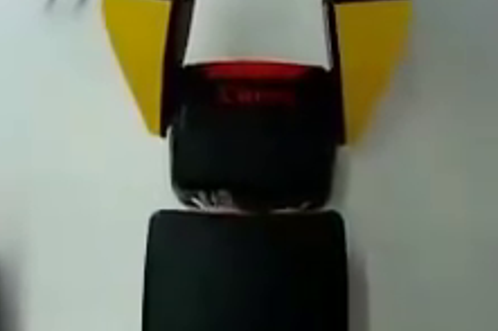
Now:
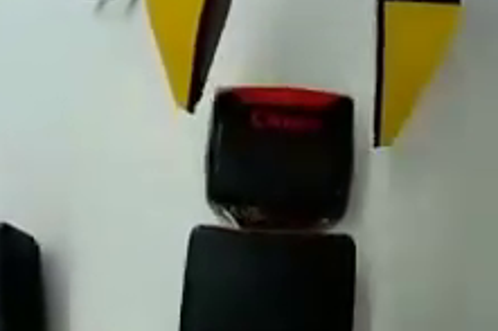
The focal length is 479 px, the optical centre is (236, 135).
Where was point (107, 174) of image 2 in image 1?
[62, 175]
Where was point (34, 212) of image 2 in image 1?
out of view
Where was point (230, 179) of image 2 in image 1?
[197, 161]
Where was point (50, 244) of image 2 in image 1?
[1, 249]
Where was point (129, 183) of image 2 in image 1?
[86, 182]
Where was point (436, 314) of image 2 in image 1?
[435, 300]
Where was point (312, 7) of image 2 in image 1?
out of view
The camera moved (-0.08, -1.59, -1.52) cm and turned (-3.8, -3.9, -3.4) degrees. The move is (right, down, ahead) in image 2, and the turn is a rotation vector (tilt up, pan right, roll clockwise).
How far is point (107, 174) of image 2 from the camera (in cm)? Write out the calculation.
In image 1: (62, 175)
Lens distortion: too large to triangulate
Estimated depth ~ 18.8 cm
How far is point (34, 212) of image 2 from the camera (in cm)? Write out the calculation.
In image 1: out of view, so can't triangulate
Estimated depth ~ 18.1 cm
